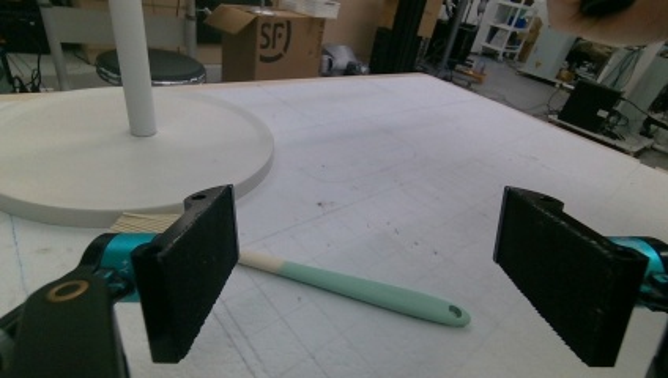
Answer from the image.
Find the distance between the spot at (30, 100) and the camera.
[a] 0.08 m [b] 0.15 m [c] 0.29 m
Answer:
c
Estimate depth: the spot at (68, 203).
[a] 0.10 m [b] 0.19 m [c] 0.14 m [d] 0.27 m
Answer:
b
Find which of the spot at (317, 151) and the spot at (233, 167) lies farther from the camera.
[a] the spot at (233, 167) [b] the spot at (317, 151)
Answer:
b
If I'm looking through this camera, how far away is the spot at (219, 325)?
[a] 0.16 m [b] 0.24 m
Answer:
a
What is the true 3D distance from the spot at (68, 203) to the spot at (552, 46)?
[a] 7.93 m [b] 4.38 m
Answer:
b
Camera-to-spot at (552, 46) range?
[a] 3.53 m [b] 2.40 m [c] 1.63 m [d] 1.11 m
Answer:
a
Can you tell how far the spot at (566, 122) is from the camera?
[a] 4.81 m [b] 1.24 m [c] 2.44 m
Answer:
c
